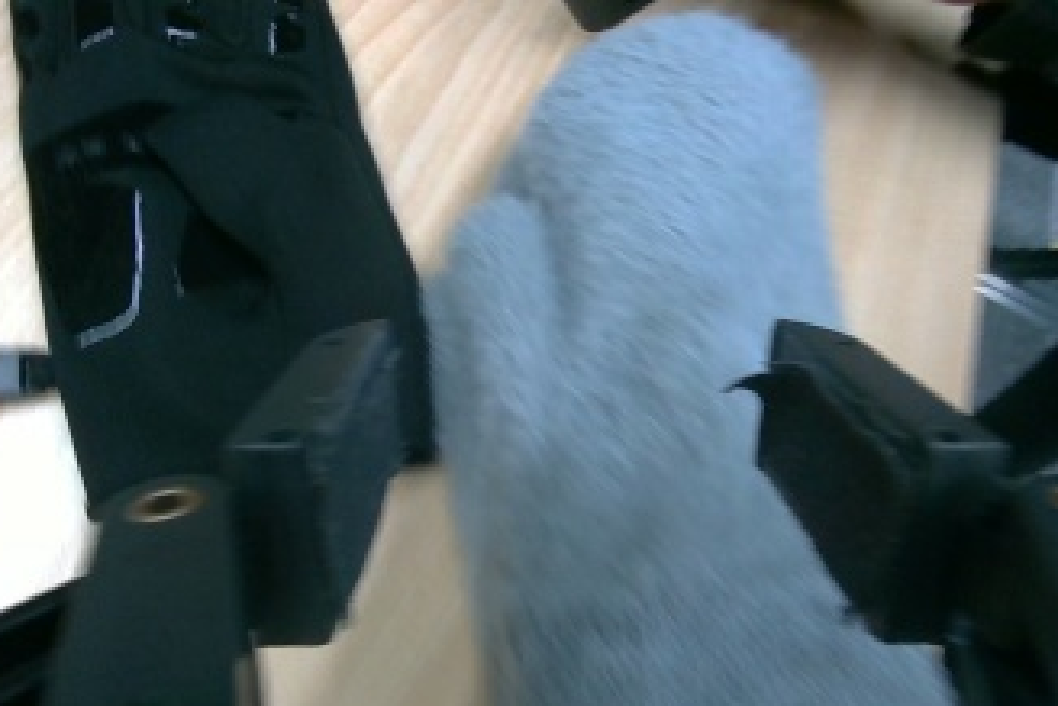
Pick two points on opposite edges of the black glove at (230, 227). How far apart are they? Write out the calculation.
True size ≈ 9.2 cm
Opposite edges: (40, 253), (385, 206)
Size in pixels = √((385 − 40)² + (253 − 206)²) = 348 px
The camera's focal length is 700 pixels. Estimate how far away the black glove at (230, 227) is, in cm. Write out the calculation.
Distance from the camera = focal length × true size / size in pixels = 700 × 9.2 / 348 = 18.5 cm
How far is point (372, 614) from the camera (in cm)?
17.2
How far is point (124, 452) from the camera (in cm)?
16.5
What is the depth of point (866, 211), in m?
0.273
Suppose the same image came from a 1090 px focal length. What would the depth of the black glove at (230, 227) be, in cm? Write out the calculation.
Distance from the camera = focal length × true size / size in pixels = 1090 × 9.2 / 348 = 28.8 cm
